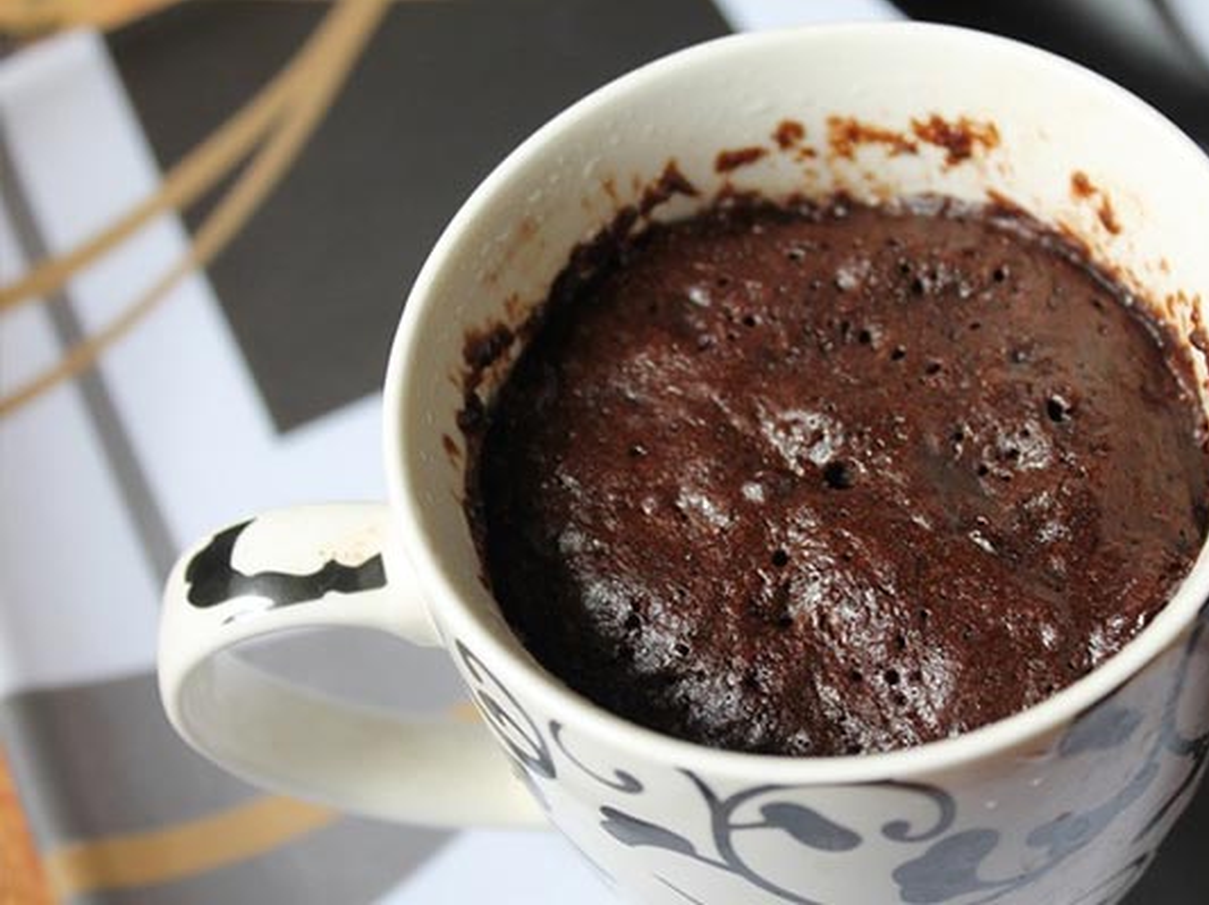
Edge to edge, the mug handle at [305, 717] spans 2.7cm.
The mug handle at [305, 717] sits 29.4cm from the camera.
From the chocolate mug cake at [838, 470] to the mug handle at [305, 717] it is 6.5cm.
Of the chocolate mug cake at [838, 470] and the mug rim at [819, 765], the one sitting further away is the chocolate mug cake.
